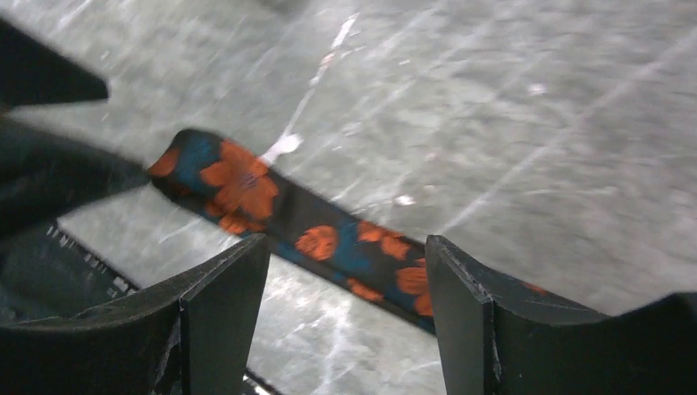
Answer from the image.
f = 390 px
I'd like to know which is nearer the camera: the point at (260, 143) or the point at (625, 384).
The point at (625, 384)
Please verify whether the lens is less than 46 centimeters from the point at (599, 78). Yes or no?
Yes
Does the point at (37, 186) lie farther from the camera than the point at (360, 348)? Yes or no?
No
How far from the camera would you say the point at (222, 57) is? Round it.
About 25 centimeters
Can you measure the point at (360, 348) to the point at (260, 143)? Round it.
About 14 centimeters
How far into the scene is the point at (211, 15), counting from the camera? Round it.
About 26 centimeters
